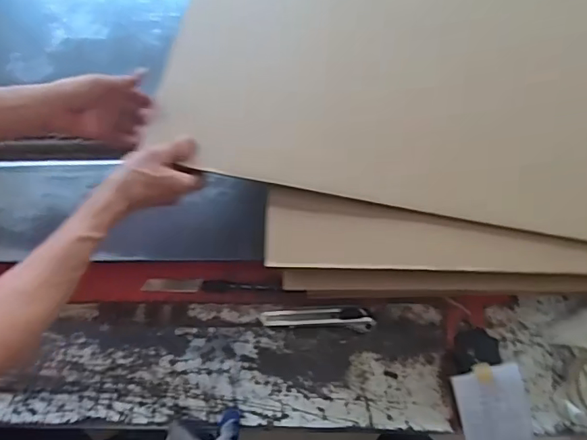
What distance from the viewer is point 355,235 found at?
63.3cm

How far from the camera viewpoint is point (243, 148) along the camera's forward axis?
24.53 inches

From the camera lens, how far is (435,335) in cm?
63.3

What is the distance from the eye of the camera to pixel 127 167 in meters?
0.51

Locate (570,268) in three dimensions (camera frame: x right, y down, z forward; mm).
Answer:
(322, 56, 600)

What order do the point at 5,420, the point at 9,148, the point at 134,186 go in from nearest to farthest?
1. the point at 134,186
2. the point at 5,420
3. the point at 9,148

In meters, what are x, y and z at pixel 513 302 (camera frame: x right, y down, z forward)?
(0.271, 0.102, 0.636)

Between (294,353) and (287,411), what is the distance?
6.8 cm

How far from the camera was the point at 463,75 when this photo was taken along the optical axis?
584 mm

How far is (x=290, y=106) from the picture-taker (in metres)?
0.64

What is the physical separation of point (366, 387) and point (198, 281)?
24.5 centimetres

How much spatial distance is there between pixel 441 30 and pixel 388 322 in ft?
1.14

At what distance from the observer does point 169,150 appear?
21.40 inches

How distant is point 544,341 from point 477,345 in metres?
0.10

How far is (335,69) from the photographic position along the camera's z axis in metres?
0.63

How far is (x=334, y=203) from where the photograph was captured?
0.64 meters

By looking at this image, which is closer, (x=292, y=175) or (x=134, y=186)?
(x=134, y=186)

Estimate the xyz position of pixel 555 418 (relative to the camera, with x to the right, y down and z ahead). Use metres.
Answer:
(0.304, 0.230, 0.592)

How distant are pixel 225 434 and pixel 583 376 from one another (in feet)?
1.35

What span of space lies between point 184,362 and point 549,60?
0.52 m

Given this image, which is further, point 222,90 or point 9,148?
point 9,148

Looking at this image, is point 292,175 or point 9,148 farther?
point 9,148

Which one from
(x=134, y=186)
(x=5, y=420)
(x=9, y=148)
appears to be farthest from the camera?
(x=9, y=148)
